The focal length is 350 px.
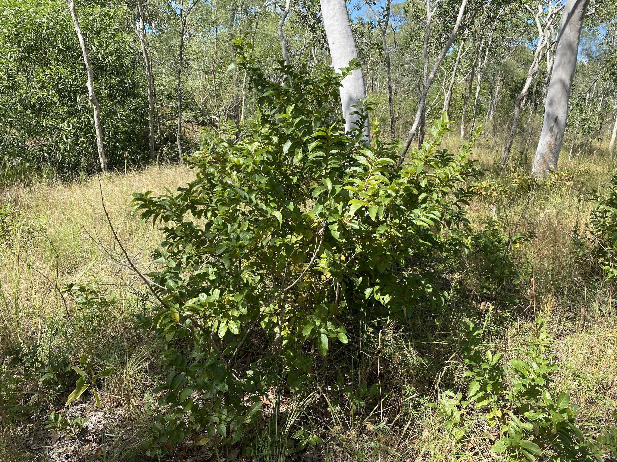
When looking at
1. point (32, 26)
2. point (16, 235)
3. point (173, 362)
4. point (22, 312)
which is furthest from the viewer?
point (32, 26)

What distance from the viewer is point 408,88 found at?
30109mm

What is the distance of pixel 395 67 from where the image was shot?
94.6 ft

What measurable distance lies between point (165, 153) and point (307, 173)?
11.3 metres

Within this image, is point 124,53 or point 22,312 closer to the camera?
point 22,312

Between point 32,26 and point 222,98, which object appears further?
point 222,98

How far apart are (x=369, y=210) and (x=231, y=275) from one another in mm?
790

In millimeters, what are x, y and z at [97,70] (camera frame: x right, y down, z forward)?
(-5509, -4182, 9148)

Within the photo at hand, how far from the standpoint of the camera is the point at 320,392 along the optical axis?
218 cm

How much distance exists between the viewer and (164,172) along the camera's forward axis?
740 cm

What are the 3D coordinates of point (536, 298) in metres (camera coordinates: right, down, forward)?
(1.89, 0.56, 2.91)

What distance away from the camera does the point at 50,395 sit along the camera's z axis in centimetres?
204

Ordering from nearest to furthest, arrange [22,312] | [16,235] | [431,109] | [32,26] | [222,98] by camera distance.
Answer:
[22,312] < [16,235] < [32,26] < [222,98] < [431,109]

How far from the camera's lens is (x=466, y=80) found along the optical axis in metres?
21.8

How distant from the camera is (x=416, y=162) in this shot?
1903mm

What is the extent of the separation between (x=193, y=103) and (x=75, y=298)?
601 inches

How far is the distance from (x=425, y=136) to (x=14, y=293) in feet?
50.5

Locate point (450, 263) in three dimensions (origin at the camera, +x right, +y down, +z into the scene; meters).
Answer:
(1.22, 0.27, 3.00)

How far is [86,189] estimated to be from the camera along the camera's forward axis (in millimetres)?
5926

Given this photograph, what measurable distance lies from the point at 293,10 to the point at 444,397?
337 inches

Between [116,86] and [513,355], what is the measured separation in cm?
1088

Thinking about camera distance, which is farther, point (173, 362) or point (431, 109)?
point (431, 109)

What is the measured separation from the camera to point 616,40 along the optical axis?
1702 centimetres
